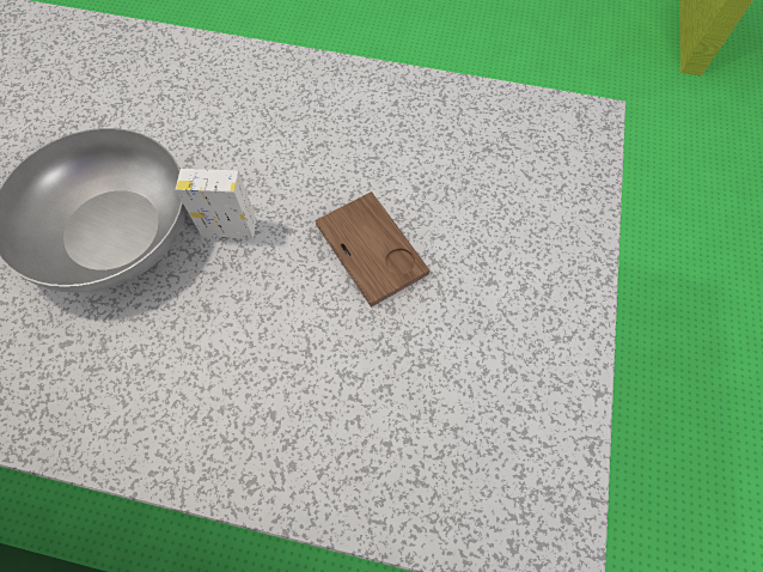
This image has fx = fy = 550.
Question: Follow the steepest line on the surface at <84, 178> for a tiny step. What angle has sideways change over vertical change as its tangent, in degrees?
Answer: roughly 57 degrees

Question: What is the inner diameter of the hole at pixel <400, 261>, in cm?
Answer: roughly 3.6 centimetres

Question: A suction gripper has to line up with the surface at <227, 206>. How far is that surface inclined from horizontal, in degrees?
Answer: roughly 90 degrees

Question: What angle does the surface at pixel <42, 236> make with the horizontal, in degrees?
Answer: roughly 32 degrees

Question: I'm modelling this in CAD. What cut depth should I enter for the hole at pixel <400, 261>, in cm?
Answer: roughly 0.5 centimetres

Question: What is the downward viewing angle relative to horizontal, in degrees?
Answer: roughly 64 degrees

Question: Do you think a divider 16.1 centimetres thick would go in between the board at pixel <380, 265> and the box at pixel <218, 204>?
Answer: no

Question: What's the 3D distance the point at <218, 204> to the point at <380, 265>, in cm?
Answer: roughly 20.3 centimetres

